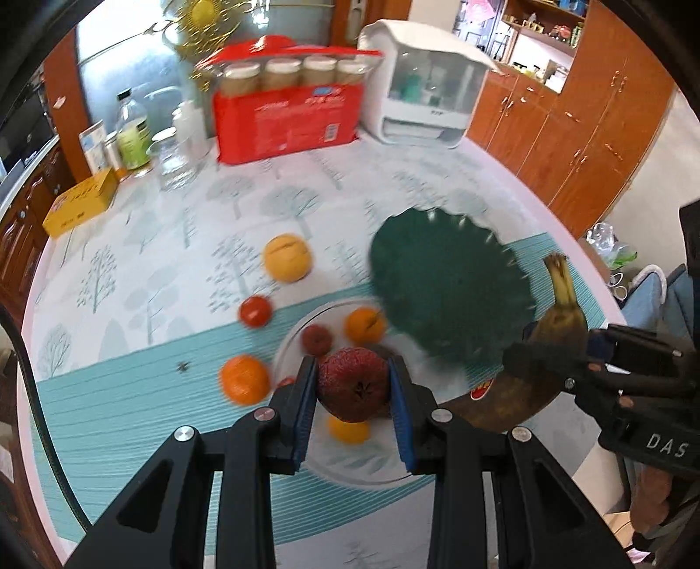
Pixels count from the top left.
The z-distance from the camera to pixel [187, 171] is 38 cm.
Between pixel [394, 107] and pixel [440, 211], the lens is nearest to pixel [440, 211].
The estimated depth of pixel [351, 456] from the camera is 21 cm.
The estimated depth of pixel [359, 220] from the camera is 38 cm.
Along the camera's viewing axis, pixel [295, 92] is 34 cm out.
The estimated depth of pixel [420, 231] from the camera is 36 cm.
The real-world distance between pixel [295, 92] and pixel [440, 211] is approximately 31 cm.
